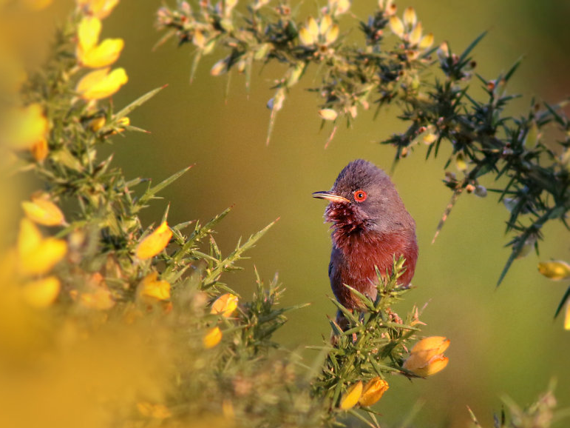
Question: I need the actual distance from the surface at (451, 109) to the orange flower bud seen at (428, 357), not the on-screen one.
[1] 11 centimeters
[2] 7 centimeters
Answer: [1]

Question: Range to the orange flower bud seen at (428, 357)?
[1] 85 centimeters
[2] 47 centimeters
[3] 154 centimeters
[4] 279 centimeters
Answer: [2]

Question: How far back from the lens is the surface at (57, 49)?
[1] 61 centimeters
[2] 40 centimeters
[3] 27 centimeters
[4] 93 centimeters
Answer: [2]

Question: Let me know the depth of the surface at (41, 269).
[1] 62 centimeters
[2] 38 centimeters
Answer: [2]

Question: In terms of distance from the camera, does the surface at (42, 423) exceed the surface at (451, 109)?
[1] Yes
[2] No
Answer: [2]

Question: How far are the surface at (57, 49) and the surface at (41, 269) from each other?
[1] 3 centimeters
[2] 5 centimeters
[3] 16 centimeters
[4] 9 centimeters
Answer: [4]

